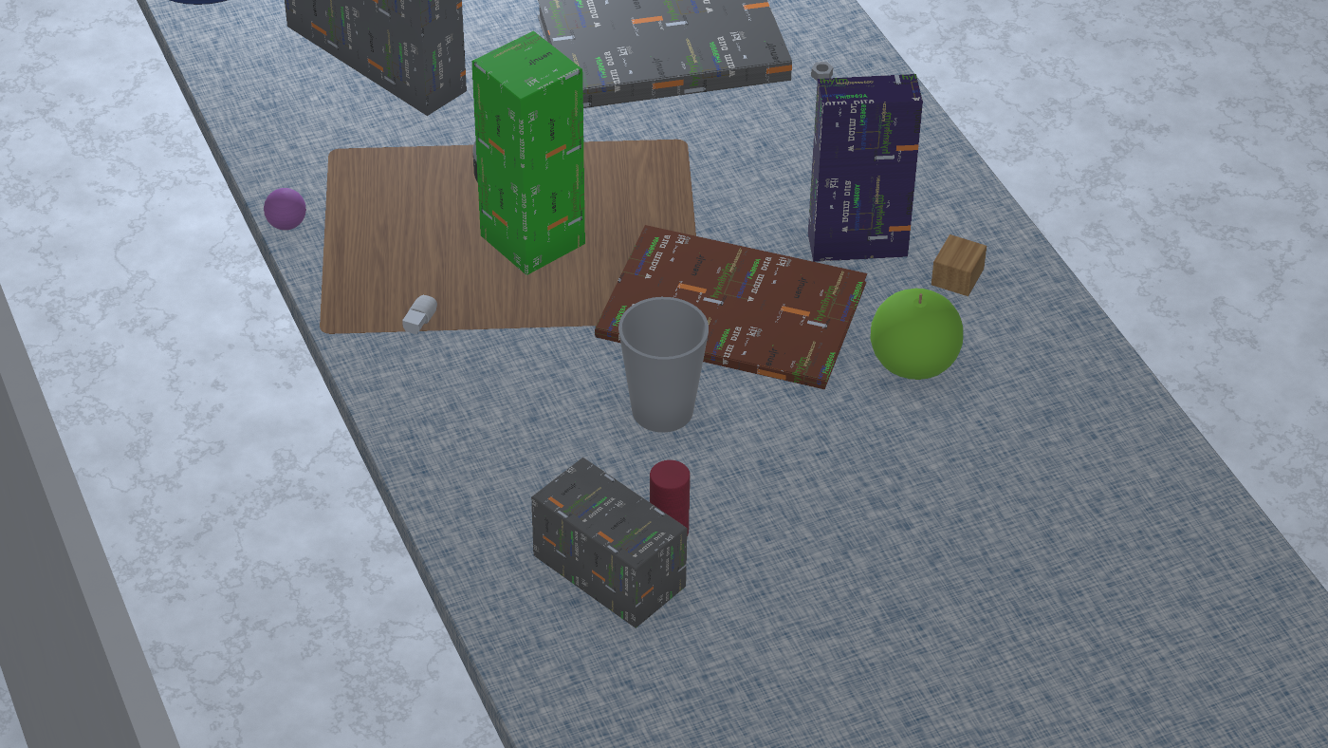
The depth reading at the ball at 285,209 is 256 centimetres.
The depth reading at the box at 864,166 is 249 centimetres.
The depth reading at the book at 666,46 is 276 centimetres.
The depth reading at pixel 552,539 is 226 centimetres.
